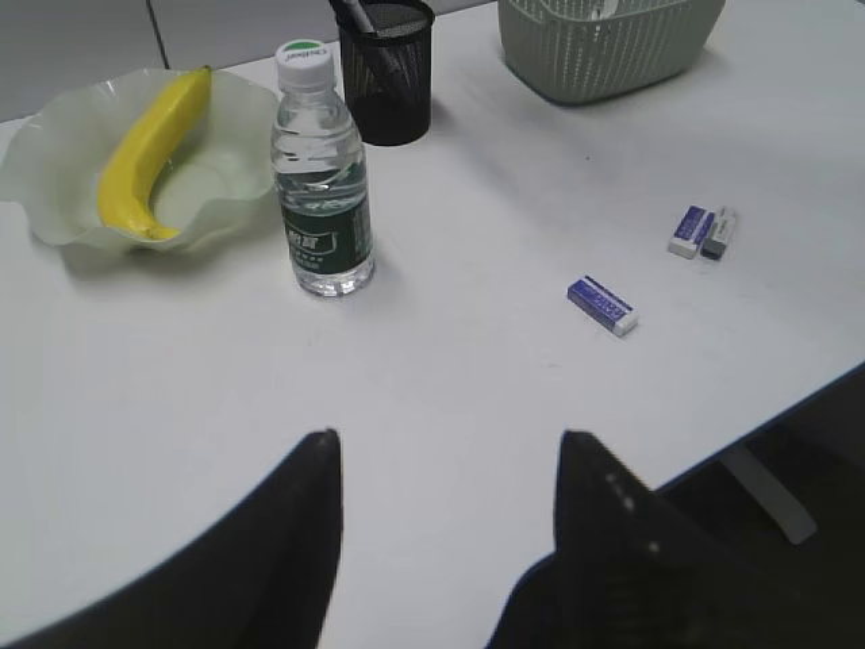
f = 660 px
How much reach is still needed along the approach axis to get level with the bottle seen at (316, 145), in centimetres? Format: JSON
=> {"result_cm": 29.8}
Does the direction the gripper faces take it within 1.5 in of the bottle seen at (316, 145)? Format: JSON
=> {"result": false}
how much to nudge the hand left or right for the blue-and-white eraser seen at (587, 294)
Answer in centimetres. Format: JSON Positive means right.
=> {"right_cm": 10.4}
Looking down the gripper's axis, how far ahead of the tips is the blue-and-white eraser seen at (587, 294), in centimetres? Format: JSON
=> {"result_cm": 33.9}
